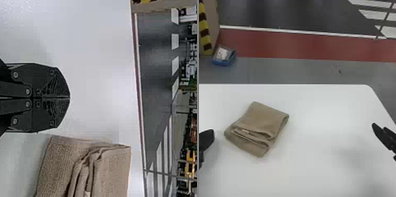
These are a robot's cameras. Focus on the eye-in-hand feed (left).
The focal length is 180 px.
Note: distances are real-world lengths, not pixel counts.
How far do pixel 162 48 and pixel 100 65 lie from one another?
4699 mm

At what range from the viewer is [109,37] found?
344 mm

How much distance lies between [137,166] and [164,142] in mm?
5159

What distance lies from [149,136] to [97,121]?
3788 millimetres

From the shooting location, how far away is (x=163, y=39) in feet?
15.344

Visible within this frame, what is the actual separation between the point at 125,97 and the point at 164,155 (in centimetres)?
548.8

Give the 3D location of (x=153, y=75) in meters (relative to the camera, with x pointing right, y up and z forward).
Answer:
(1.265, 0.516, 3.915)

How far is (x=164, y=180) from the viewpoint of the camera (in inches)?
213.95

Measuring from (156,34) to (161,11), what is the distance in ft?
2.765

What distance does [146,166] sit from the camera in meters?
3.707

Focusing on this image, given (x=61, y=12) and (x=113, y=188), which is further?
(x=113, y=188)

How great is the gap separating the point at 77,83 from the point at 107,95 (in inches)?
3.60

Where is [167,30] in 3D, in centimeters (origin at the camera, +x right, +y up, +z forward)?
(212.2, 208.8, 516.8)

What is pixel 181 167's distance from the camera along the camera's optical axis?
7815 millimetres

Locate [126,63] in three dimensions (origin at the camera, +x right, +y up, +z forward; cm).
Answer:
(6.8, 8.3, 41.6)

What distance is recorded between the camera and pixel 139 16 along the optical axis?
2.946m

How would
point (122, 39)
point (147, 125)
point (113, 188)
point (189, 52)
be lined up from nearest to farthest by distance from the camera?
point (113, 188), point (122, 39), point (147, 125), point (189, 52)

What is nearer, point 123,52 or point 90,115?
point 90,115

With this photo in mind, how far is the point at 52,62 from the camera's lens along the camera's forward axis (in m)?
0.234

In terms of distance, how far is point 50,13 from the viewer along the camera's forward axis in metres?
0.227

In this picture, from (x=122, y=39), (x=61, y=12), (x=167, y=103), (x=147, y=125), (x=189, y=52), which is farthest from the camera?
(x=189, y=52)

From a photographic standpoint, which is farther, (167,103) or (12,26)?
(167,103)

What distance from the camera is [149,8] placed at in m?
2.199
